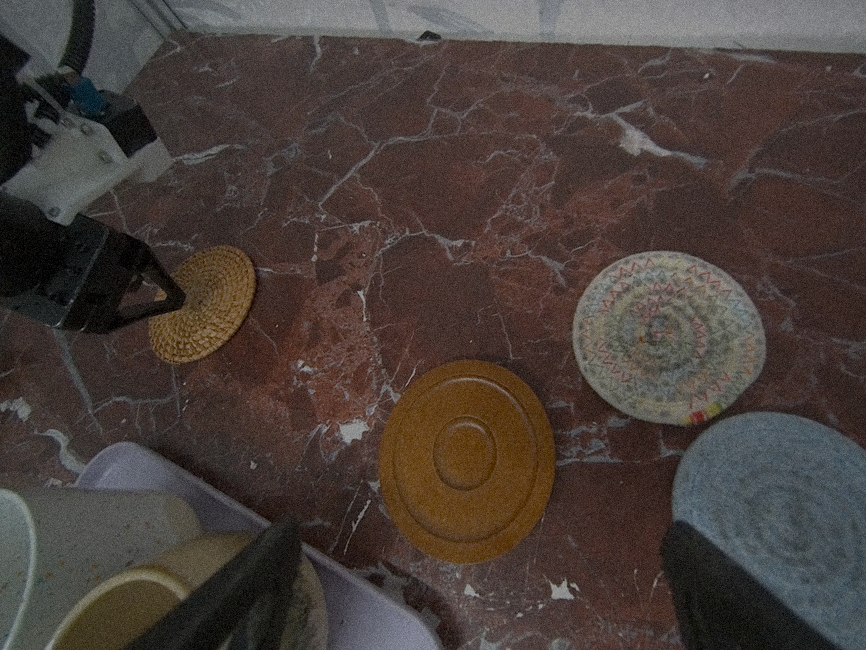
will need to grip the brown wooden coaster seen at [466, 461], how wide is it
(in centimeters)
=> Approximately 10.8cm.
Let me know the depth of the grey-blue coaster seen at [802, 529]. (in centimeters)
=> Approximately 17.8cm.
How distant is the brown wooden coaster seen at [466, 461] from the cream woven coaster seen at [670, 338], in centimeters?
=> Approximately 14.3cm.
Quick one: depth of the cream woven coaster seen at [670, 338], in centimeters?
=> Approximately 22.4cm.
